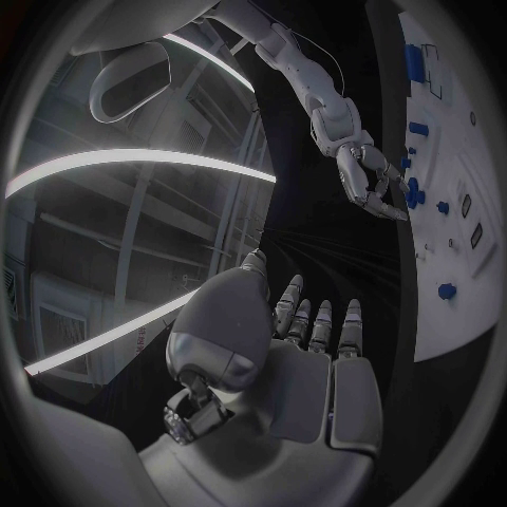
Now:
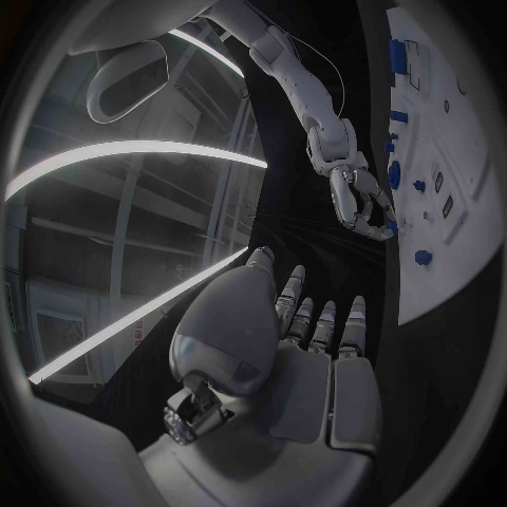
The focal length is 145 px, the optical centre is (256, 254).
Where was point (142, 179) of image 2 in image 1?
[151, 187]
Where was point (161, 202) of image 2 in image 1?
[169, 211]
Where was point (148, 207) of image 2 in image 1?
[157, 215]
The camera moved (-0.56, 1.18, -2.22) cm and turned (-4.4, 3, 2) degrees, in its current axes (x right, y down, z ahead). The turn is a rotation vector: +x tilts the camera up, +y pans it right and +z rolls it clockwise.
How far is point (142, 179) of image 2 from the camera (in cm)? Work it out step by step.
Same point in image 1: (151, 187)
Lens distortion: too large to triangulate
Estimated depth ~ 158.2 cm
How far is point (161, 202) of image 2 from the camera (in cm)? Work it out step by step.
Same point in image 1: (169, 211)
Lens distortion: too large to triangulate
Estimated depth ~ 188.0 cm
